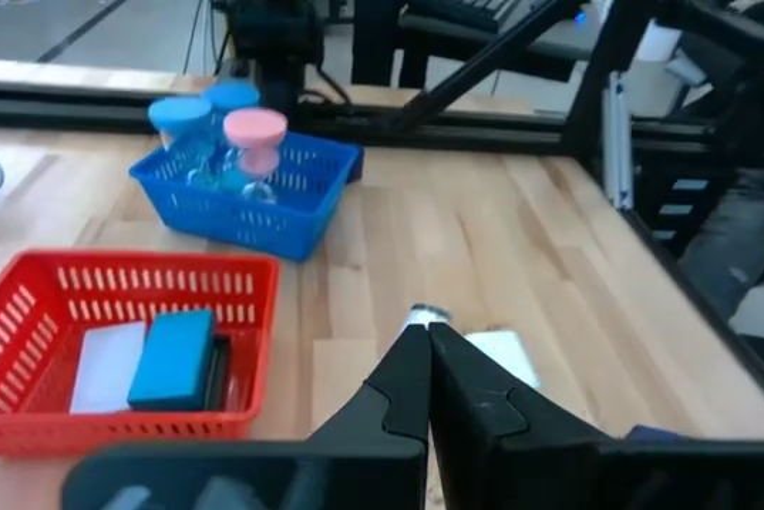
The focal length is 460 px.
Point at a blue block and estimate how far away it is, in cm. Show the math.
Position in the image: (171, 376)
Endpoints: (142, 356), (207, 364)
Size in pixels = √((207 − 142)² + (364 − 356)²) = 65 px
Actual size ≈ 3.6 cm
Depth = focal length × actual size ÷ size in pixels = 460 × 3.6 ÷ 65 = 25.5 cm
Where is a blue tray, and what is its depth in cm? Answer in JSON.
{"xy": [278, 228], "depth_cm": 34.4}
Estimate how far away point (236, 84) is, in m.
0.37
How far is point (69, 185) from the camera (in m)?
0.41
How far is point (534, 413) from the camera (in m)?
0.06
